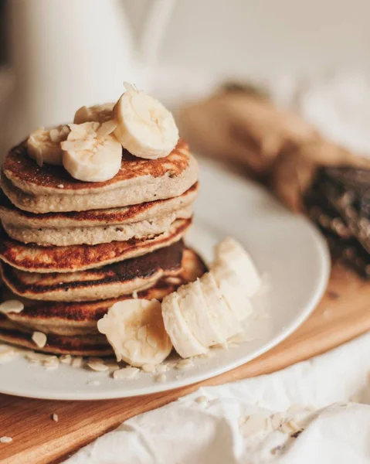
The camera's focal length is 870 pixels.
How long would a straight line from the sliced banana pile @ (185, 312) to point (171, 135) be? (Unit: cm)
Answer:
8
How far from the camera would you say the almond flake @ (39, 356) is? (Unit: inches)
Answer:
16
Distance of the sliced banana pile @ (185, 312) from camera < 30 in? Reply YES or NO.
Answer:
YES
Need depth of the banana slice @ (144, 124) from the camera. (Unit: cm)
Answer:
39
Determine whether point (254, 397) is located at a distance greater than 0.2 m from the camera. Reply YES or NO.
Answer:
YES
